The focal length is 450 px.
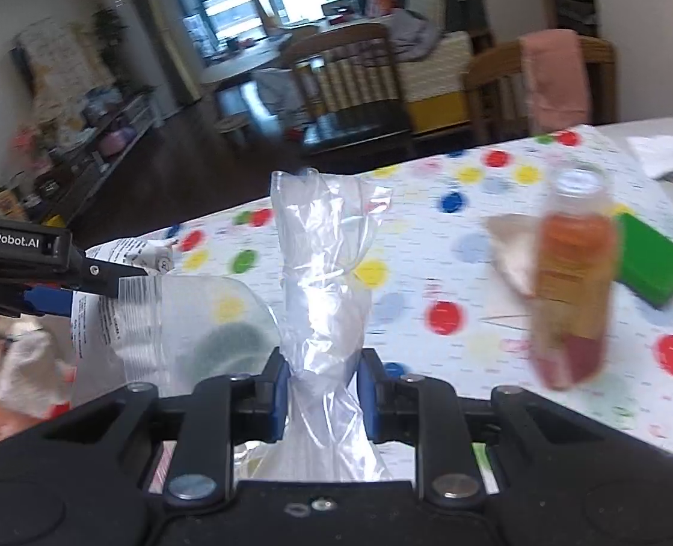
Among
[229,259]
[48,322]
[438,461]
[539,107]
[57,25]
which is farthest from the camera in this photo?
[57,25]

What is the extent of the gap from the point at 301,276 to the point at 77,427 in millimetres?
86

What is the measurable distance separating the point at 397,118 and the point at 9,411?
1521 mm

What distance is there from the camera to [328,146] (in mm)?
1570

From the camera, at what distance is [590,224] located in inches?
9.38

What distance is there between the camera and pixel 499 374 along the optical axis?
36.2 centimetres

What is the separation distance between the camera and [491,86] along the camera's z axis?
3.154 feet

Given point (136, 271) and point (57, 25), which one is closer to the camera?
point (136, 271)

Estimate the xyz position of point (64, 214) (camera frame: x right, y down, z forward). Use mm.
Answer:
(-1799, -373, 2575)

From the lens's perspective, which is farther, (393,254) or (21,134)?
(21,134)

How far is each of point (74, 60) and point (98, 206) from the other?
1418 mm

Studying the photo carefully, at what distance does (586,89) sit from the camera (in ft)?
2.976

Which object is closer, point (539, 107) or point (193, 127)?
point (539, 107)

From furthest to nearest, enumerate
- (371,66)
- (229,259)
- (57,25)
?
1. (57,25)
2. (371,66)
3. (229,259)

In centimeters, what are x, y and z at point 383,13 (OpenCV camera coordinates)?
(32.8, -175.9, 268.4)

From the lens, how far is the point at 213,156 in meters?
3.072

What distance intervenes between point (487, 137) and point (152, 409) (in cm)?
107.9

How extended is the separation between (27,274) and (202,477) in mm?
179

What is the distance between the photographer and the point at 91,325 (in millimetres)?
222

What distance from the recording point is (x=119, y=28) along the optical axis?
3599 mm

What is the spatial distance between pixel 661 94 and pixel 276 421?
1.057m

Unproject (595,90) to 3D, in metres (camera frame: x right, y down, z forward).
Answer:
(0.664, -0.457, 0.938)

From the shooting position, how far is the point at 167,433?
8.6cm
